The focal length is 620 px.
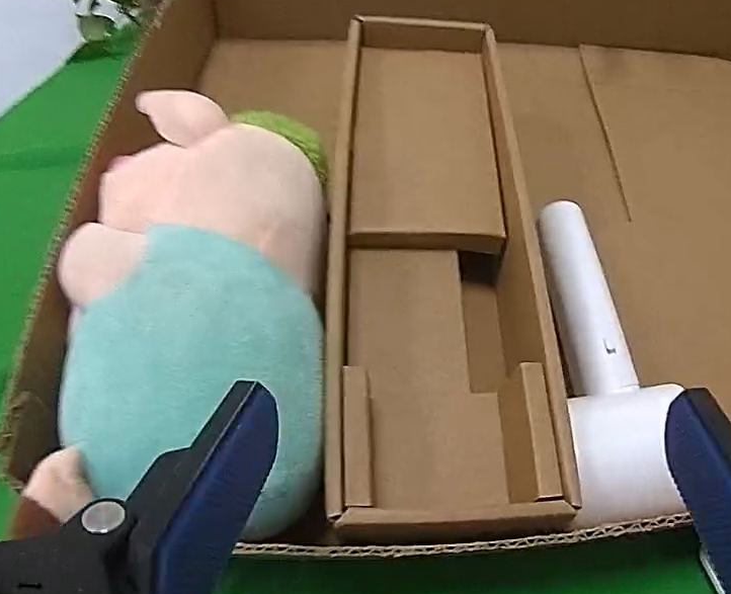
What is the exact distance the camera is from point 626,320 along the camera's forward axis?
29.8cm

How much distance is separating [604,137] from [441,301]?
188mm

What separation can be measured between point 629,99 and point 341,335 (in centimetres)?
28.8

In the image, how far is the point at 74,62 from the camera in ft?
2.742

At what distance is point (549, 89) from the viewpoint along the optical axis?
15.61 inches

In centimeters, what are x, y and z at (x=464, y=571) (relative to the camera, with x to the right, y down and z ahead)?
(3.6, 11.3, 23.5)

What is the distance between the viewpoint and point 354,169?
295mm

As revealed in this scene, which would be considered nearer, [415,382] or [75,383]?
[75,383]

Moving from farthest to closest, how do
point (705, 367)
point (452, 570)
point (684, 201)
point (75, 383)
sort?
1. point (684, 201)
2. point (705, 367)
3. point (452, 570)
4. point (75, 383)

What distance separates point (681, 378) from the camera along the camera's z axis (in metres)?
0.278

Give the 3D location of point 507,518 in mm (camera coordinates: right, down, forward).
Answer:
(43, 72, 187)

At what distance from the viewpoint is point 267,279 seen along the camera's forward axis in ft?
0.704

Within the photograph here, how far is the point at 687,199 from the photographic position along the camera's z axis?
0.340m

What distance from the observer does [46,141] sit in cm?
60.5

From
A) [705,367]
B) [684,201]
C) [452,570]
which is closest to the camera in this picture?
[452,570]

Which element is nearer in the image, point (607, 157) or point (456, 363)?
point (456, 363)

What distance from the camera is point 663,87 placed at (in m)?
0.396

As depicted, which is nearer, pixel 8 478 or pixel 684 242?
pixel 8 478

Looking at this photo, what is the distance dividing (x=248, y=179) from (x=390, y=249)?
0.077 m

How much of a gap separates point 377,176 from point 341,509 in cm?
16.2

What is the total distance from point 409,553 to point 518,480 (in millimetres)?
54

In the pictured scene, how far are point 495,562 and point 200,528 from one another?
0.604ft

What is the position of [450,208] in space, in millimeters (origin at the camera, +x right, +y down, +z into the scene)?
(39, -40, 283)
